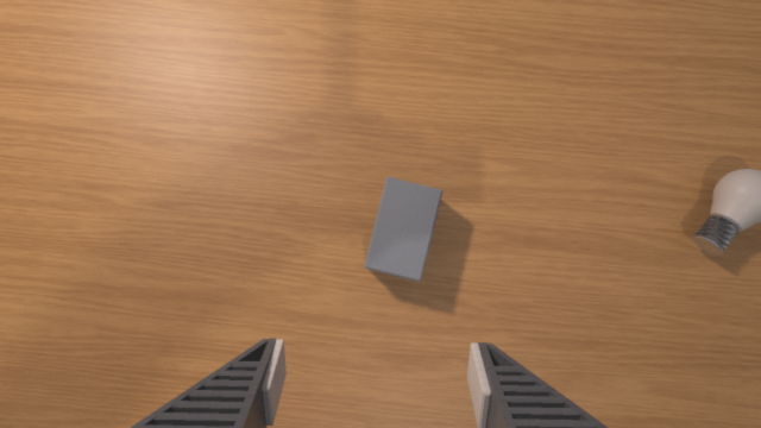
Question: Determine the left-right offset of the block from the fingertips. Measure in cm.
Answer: 1.2 to the right

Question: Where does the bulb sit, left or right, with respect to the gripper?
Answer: right

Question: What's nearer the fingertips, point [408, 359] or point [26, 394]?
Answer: point [408, 359]

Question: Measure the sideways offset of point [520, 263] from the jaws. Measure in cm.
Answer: 8.2 to the right

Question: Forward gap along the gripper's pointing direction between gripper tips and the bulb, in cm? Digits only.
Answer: 13.2

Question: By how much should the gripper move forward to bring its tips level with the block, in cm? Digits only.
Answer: 12.1

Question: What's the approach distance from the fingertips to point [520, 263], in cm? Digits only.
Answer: 13.9

